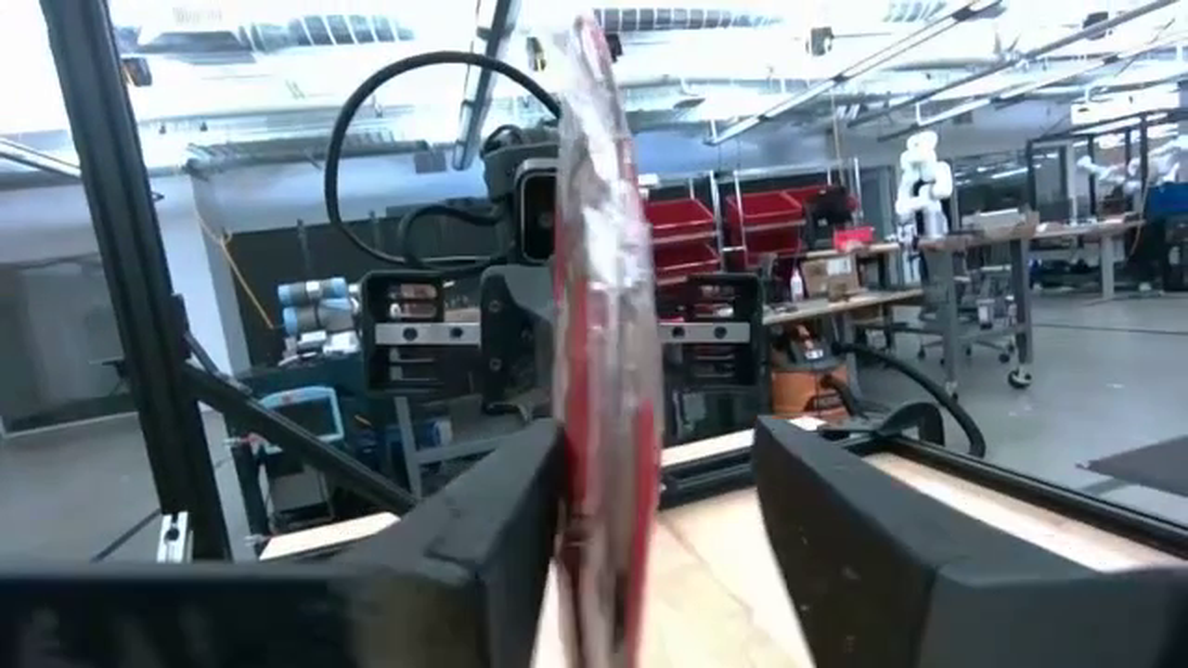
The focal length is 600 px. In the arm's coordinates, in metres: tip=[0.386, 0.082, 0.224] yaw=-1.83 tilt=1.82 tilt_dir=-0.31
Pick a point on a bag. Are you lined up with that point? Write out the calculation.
Bag: at (604, 373)
Going straight down, the gripper lands at: (653, 437)
Gap right in the image ≈ -0.007 m
Gap up in the image ≈ -0.014 m (measured in the arm's xy plane; from this camera angle, the point appears above the landing spot)
Image right, in the arm's axes = (cos(yaw), sin(yaw)) = (cos(-1.83), sin(-1.83)) = (-0.256, -0.967)
Image up, in the arm's axes = (-sin(yaw), cos(yaw)) = (0.967, -0.256)
Move = gap right · image right + gap up · image up = -0.007 · (-0.256, -0.967) + (-0.014) · (0.967, -0.256) = (-0.012, 0.010) m
Target = tip + move = (0.386, 0.082) + (-0.012, 0.010) = (0.374, 0.092) m
Length of the move = √((-0.012)² + 0.010²) = 0.016 m
Lined up (within 0.02 m)? 0.016 < 0.02, so yes
